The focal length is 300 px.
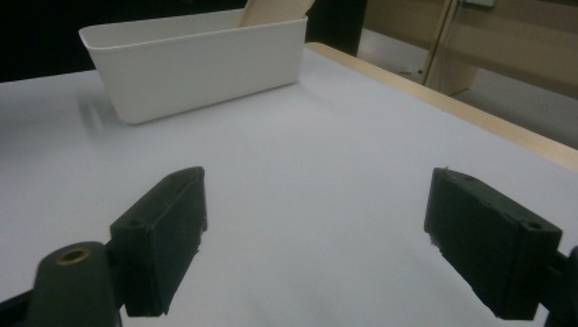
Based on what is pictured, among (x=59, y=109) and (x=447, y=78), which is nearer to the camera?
(x=59, y=109)

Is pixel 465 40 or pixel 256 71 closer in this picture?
pixel 256 71

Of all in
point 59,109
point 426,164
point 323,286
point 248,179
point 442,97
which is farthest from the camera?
point 442,97

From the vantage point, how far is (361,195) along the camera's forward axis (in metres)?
0.276

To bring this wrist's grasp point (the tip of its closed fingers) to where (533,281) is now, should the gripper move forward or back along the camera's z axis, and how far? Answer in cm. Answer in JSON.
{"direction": "back", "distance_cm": 4.4}

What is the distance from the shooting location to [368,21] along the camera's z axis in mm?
2007

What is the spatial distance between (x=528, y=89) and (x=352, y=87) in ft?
7.846

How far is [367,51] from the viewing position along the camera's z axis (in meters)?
2.663

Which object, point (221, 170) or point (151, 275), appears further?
point (221, 170)

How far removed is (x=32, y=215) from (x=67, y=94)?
23.2 centimetres

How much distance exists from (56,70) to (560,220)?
2.453ft

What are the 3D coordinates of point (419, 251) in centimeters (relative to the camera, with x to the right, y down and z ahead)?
(10.1, 6.8, 22.9)

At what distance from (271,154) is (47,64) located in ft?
1.606

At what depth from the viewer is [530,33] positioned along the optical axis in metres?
1.312

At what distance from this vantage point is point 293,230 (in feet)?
0.791

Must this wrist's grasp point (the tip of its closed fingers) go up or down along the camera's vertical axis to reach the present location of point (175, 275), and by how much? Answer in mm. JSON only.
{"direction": "down", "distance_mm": 22}

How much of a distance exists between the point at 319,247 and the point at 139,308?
17.6 centimetres

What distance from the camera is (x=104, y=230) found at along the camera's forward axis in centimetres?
23.6

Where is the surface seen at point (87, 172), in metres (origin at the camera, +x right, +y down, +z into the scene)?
(-0.197, 0.009, 0.289)

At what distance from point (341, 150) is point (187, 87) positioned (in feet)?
0.658

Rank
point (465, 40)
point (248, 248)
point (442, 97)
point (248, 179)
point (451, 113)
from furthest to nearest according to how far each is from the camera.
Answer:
point (465, 40) → point (442, 97) → point (451, 113) → point (248, 179) → point (248, 248)

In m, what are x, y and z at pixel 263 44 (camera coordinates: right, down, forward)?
(-0.032, -0.156, 0.387)

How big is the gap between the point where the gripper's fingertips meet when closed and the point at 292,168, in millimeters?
191

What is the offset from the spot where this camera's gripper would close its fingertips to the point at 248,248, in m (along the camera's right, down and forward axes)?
(-0.039, 0.059, 0.115)

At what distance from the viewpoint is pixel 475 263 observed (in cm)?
7.9

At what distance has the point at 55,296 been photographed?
0.160 feet

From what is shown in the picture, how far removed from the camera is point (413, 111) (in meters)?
0.405
